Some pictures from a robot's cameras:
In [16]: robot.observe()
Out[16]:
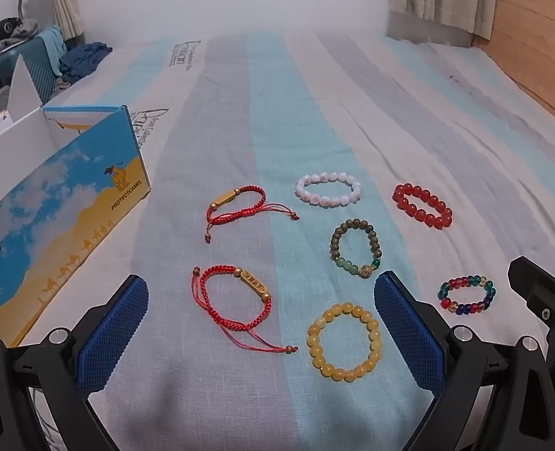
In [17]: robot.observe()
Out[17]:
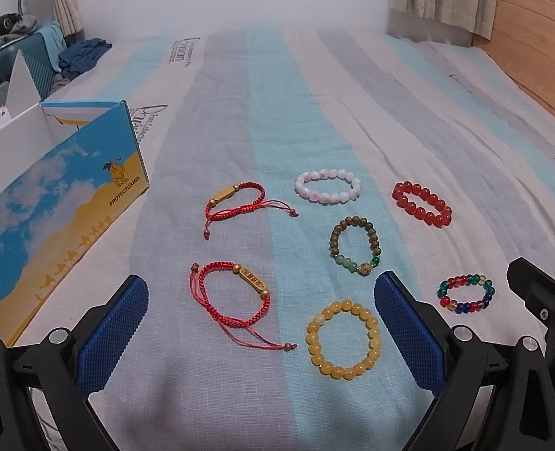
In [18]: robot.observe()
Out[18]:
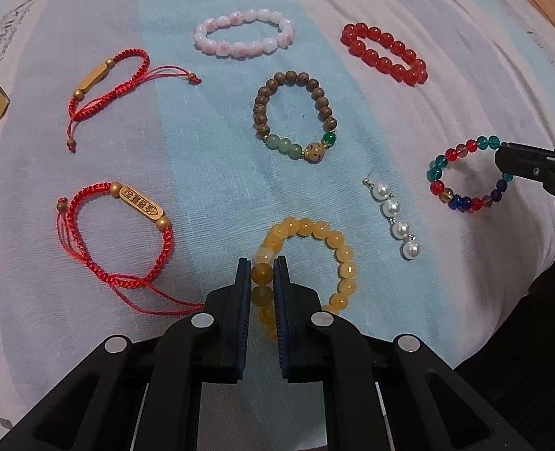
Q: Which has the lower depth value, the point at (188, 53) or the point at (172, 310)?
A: Between the point at (172, 310) and the point at (188, 53), the nearer to the camera turns out to be the point at (172, 310).
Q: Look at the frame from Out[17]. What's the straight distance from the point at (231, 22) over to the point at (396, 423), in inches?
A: Between the point at (231, 22) and the point at (396, 423), the distance is 51.5 inches.
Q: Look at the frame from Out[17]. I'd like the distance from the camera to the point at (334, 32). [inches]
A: The camera is separated from the point at (334, 32) by 38.3 inches.
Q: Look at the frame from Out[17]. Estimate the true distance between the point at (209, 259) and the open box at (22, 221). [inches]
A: A string stretched from the point at (209, 259) to the open box at (22, 221) would measure 7.1 inches.
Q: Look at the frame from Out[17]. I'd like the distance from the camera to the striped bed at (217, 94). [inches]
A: The striped bed at (217, 94) sits 22.2 inches from the camera.
